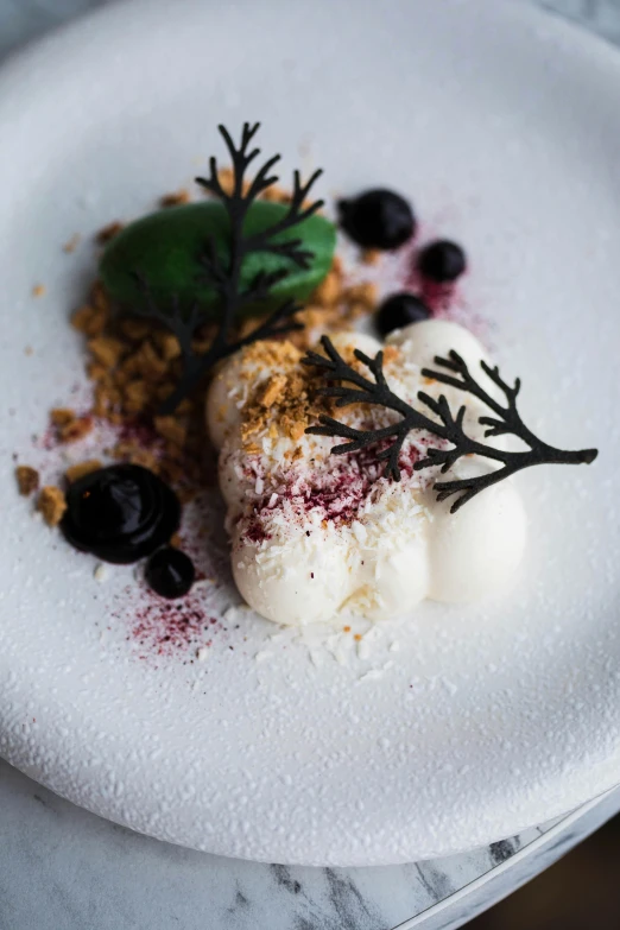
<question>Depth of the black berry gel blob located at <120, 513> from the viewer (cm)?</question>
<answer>approx. 37.4 cm</answer>
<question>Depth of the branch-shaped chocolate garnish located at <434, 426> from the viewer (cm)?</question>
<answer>approx. 35.5 cm</answer>
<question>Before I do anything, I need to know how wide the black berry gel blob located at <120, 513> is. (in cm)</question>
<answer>approx. 2.9 cm</answer>
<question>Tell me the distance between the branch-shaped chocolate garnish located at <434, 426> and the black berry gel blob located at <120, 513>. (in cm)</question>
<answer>approx. 8.2 cm</answer>
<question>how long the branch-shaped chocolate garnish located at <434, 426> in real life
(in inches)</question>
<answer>approx. 2.8 in</answer>
